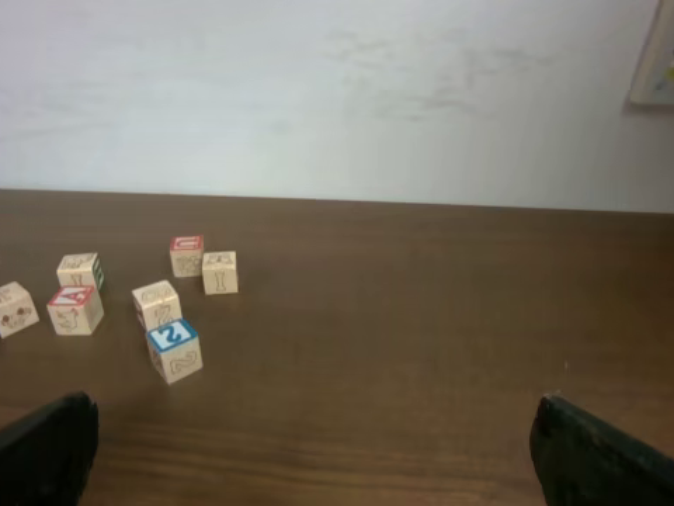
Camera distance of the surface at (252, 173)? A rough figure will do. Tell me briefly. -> Roughly 0.61 m.
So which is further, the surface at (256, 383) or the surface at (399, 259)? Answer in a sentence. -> The surface at (399, 259) is more distant.
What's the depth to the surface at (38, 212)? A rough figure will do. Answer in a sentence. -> I'd say 0.57 m.
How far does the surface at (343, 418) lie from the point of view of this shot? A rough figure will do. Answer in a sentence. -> The camera is 0.31 m from the surface at (343, 418).
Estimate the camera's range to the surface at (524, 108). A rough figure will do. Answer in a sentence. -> The camera is 0.56 m from the surface at (524, 108).
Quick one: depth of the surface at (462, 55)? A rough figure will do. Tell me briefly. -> Looks like 0.53 m.
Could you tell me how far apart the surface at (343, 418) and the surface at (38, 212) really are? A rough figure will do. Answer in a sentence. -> I'd say 0.50 m.
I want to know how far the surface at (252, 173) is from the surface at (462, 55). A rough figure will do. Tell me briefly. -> About 0.30 m apart.
